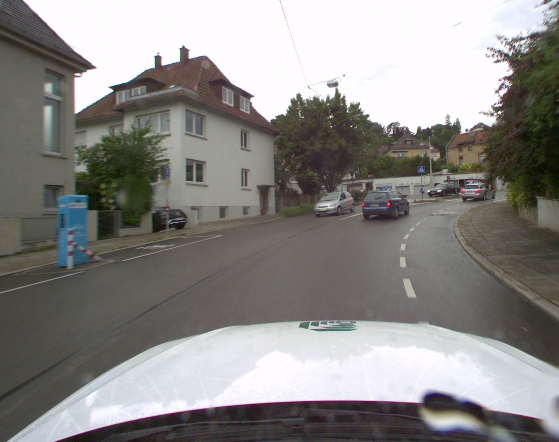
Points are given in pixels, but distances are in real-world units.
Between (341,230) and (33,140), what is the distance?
11.7m

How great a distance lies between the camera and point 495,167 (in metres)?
7.16

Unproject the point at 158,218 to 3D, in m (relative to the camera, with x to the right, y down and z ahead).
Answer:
(-5.04, -0.19, 15.74)

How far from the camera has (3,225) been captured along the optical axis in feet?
39.3

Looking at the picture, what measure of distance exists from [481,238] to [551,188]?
225 cm

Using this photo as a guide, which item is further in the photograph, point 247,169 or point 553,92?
point 247,169

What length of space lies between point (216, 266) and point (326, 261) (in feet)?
7.59

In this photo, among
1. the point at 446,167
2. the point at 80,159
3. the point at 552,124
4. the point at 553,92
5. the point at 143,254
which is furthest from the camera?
the point at 446,167

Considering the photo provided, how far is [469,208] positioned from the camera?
1931 cm

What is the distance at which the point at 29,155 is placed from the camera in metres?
13.6

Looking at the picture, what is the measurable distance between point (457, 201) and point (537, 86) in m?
23.0

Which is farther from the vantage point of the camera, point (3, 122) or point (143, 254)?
point (3, 122)

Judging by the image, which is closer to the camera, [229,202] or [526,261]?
[526,261]

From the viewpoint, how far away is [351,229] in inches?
523

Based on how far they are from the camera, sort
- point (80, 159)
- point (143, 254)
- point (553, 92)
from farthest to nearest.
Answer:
point (80, 159) > point (143, 254) > point (553, 92)

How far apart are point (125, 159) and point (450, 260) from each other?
1529cm

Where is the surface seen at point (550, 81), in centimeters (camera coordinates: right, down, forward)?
(455, -228, 511)

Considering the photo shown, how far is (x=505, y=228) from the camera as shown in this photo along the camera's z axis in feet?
33.1

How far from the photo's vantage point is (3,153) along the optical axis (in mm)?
12765

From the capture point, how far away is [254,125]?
2779 cm

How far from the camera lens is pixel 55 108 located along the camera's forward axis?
15.1 metres

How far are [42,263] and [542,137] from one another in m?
13.2

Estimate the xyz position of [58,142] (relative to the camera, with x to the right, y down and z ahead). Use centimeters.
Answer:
(-869, -319, 1499)
